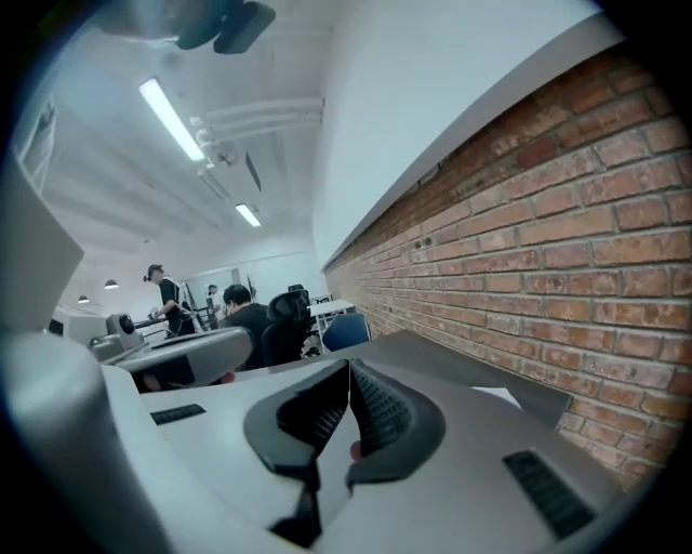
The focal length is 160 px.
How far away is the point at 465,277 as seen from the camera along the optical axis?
0.504 meters

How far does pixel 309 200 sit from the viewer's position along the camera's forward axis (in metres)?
3.913

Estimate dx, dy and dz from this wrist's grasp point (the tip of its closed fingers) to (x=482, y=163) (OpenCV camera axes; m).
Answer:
(0.404, -0.387, 0.235)

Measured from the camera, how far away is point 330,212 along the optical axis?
1.818 metres

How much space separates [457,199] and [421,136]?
23.8cm

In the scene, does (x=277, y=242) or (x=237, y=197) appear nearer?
(x=237, y=197)

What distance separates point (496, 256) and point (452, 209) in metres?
0.228

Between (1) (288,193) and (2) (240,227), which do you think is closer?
(1) (288,193)

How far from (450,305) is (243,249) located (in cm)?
529.6

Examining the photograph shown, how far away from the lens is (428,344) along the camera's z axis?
693 millimetres

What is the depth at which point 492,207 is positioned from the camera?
14.11 inches

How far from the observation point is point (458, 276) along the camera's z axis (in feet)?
1.748

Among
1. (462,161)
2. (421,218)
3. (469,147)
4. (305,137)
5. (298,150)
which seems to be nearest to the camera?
(469,147)

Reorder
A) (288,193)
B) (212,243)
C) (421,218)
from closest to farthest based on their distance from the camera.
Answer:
(421,218), (288,193), (212,243)

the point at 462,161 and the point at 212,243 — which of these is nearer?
the point at 462,161

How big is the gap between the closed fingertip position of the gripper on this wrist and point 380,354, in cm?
69.7

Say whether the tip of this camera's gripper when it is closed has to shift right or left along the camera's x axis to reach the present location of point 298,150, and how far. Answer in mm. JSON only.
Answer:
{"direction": "left", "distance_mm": 766}

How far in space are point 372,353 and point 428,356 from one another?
262 millimetres

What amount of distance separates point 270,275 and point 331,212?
3.504 metres

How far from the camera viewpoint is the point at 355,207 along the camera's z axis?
1.036 metres

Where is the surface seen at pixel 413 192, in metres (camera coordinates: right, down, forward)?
(0.304, -0.393, 0.673)

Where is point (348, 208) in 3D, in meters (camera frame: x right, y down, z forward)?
(0.012, -0.520, 1.171)

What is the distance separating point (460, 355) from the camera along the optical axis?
53.4cm

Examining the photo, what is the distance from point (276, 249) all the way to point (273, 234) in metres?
0.483

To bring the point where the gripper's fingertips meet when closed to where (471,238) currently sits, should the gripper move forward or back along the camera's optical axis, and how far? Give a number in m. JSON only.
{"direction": "forward", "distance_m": 0.346}

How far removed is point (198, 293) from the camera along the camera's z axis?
407.0cm

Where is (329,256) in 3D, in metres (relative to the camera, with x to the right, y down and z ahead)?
(-0.274, -0.325, 2.508)
